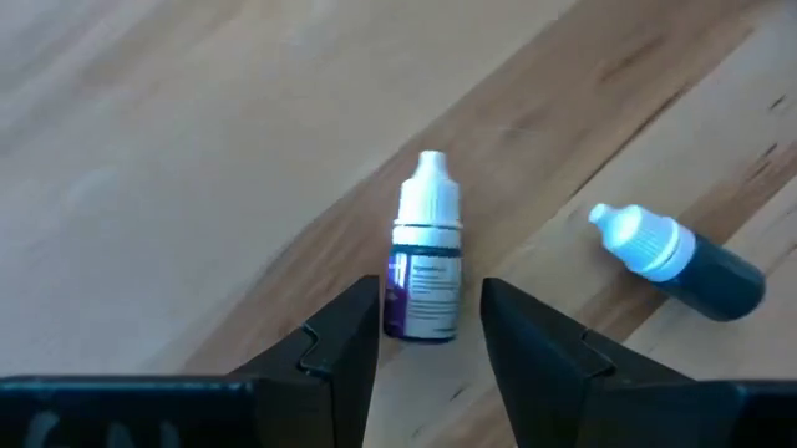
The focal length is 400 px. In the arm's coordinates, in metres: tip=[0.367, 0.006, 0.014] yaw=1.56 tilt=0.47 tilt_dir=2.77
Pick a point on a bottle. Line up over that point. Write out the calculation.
Bottle: pixel (695, 271)
Going straight down, the gripper lands at: (438, 297)
Offset right in the image ≈ 0.070 m
Offset up in the image ≈ 0.006 m
Image right, in the arm's axes = (cos(yaw), sin(yaw)) = (cos(1.56), sin(1.56)) = (0.011, 1.000)
Image up, in the arm's axes = (-sin(yaw), cos(yaw)) = (-1.000, 0.011)
Move = offset right * image right + offset up * image up = 0.070 * (0.011, 1.000) + 0.006 * (-1.000, 0.011) = (-0.005, 0.070) m
Target = tip + move = (0.367, 0.006) + (-0.005, 0.070) = (0.362, 0.076) m
Distance to move = sqrt((-0.005)^2 + 0.070^2) = 0.070 m
Already lined up (within 0.02 m)? 0.070 >= 0.02, so no
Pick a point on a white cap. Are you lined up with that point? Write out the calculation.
White cap: pixel (645, 238)
Going straight down, the gripper lands at: (438, 297)
Offset right in the image ≈ 0.056 m
Offset up in the image ≈ 0.016 m
Image right, in the arm's axes = (cos(yaw), sin(yaw)) = (cos(1.56), sin(1.56)) = (0.011, 1.000)
Image up, in the arm's axes = (-sin(yaw), cos(yaw)) = (-1.000, 0.011)
Move = offset right * image right + offset up * image up = 0.056 * (0.011, 1.000) + 0.016 * (-1.000, 0.011) = (-0.015, 0.056) m
Target = tip + move = (0.367, 0.006) + (-0.015, 0.056) = (0.352, 0.062) m
Distance to move = sqrt((-0.015)^2 + 0.056^2) = 0.058 m
Lined up (within 0.02 m)? 0.058 >= 0.02, so no
